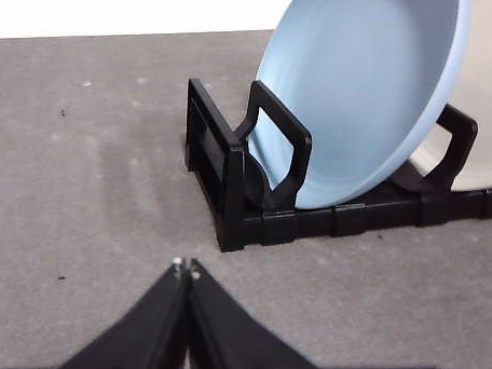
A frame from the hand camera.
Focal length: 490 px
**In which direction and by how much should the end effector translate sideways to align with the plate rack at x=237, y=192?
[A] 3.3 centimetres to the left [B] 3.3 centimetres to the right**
B

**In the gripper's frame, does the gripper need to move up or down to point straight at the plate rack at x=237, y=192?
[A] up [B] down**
B

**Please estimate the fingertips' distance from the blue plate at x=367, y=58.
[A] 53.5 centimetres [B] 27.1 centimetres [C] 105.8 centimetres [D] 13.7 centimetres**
B

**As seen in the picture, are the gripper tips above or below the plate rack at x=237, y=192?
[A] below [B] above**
A

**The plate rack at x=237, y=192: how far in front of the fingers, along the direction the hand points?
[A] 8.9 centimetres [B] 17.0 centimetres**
B

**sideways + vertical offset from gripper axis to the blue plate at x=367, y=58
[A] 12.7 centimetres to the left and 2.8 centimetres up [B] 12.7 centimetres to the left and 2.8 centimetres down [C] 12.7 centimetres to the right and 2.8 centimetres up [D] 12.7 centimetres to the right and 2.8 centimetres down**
C

